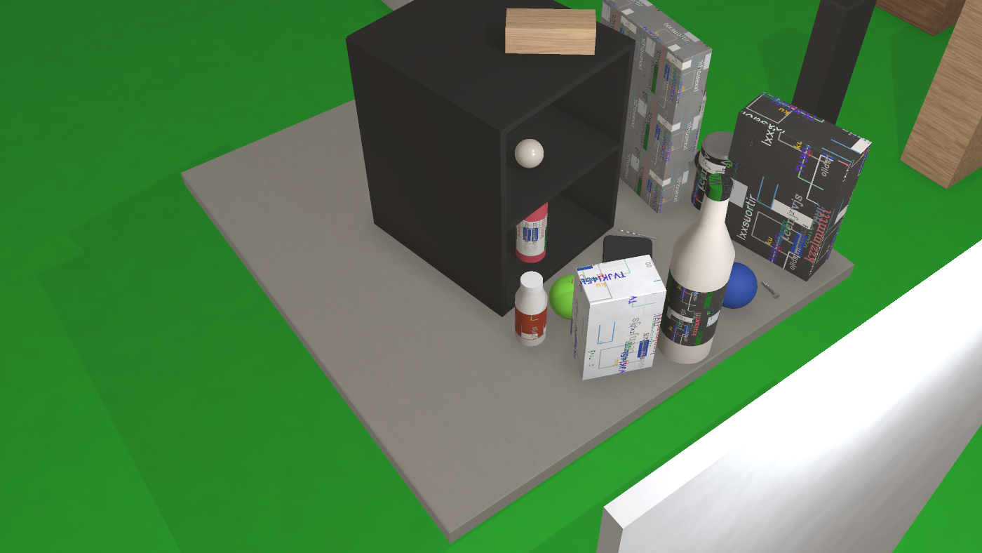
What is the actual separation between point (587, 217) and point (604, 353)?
303mm

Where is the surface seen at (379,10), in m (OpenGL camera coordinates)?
(-0.385, 0.917, -3.138)

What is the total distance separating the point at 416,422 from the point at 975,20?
1807 millimetres

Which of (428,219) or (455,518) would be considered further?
(428,219)

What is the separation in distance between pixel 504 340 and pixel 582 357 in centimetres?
12.7

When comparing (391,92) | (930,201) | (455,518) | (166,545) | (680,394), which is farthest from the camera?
(930,201)

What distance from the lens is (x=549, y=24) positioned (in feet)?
3.75

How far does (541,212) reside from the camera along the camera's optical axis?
1.30 metres

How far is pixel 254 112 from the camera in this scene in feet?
9.07

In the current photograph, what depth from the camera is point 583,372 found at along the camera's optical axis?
122.3 centimetres

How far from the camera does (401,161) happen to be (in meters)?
1.27

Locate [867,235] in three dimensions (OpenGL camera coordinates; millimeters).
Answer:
(982, 107, -2378)

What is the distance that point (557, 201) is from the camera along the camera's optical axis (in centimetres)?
146.1

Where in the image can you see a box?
[616,316]

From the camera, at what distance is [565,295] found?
126.9 cm

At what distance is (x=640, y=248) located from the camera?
1.39 meters

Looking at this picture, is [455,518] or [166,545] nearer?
[455,518]

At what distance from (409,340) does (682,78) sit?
0.53 meters
